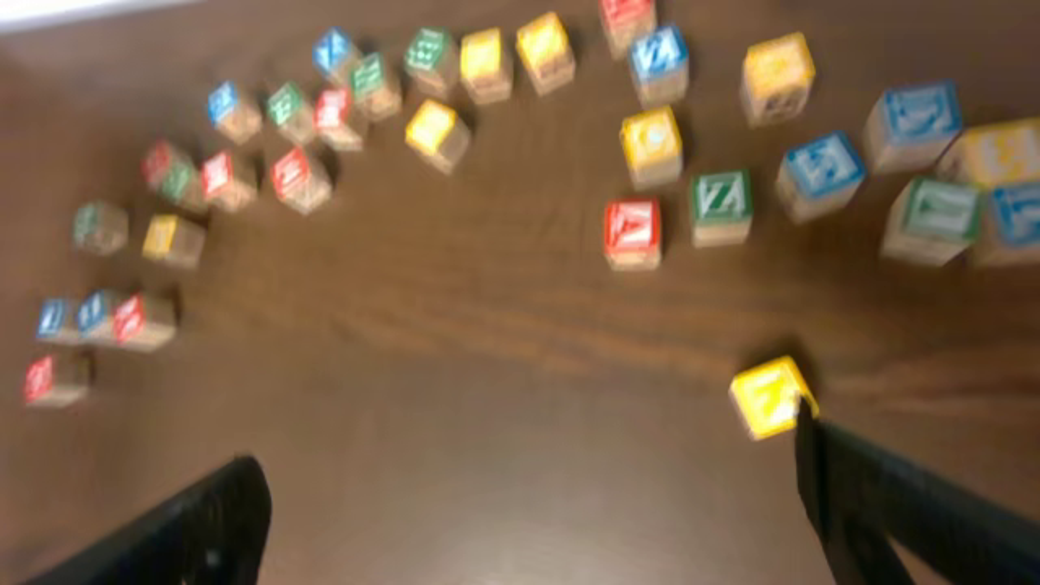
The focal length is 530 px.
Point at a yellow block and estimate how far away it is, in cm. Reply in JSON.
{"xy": [767, 389], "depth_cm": 25.8}
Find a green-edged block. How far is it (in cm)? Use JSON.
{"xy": [720, 205], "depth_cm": 29.0}
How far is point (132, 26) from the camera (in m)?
0.59
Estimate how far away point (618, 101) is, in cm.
36.3
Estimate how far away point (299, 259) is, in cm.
41.7
